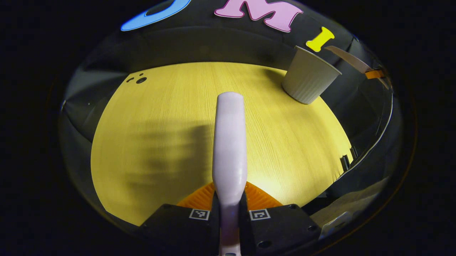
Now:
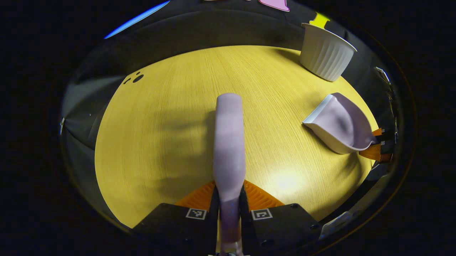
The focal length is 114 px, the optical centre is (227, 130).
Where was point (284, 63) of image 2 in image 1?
[267, 84]
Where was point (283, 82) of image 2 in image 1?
[259, 102]
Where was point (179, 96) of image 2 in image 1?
[178, 104]
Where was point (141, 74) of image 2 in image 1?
[145, 76]
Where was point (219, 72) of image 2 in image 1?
[211, 88]
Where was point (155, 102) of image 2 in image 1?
[157, 106]
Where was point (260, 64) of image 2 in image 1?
[245, 84]
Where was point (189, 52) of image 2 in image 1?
[189, 62]
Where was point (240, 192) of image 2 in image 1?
on the gripper
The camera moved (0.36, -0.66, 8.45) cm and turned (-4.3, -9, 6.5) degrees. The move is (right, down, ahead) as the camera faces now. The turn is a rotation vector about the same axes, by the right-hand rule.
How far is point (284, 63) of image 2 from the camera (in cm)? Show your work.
Same point in image 1: (267, 84)
Lens distortion: too large to triangulate
Depth ≈ 30.6 cm
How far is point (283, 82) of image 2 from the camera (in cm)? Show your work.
Same point in image 1: (259, 102)
Lens distortion: too large to triangulate
Depth ≈ 24.5 cm
